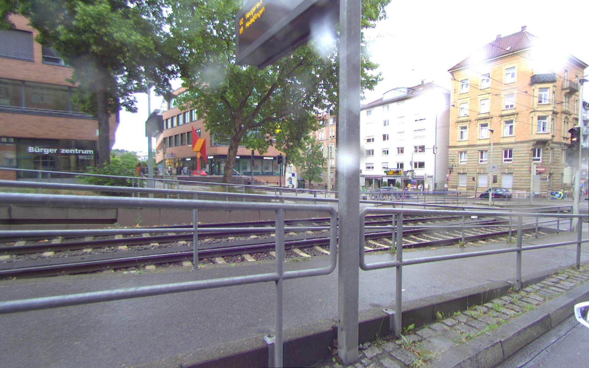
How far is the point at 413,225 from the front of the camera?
11.4 meters

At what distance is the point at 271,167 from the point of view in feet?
160

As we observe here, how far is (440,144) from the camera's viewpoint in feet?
178

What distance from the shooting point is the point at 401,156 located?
57.9 m

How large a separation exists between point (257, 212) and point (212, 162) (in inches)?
1372

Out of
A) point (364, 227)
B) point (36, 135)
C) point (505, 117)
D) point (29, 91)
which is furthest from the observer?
point (505, 117)

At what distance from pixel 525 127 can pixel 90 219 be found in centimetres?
4976

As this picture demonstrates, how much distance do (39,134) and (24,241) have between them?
18.9 m

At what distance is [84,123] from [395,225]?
23358mm

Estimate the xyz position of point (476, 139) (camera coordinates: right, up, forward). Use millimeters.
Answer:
(27505, 6902, 46246)

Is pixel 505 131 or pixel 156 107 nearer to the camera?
pixel 156 107

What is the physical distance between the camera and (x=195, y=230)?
30.4 ft

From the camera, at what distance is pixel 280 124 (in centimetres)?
2454

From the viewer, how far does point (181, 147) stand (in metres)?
50.2

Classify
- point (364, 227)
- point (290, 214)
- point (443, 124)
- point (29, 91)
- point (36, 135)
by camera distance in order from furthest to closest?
point (443, 124), point (29, 91), point (36, 135), point (290, 214), point (364, 227)

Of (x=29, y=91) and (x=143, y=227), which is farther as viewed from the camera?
(x=29, y=91)

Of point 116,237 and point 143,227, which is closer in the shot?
point 116,237

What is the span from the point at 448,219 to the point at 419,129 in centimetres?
4499

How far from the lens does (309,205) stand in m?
2.10

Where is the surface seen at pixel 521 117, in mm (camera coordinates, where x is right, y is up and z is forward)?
(30796, 9073, 41273)

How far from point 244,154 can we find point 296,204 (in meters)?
44.7

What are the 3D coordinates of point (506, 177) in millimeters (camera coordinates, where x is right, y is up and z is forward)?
(30122, 1226, 43308)

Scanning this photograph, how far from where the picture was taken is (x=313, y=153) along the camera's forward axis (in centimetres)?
5049
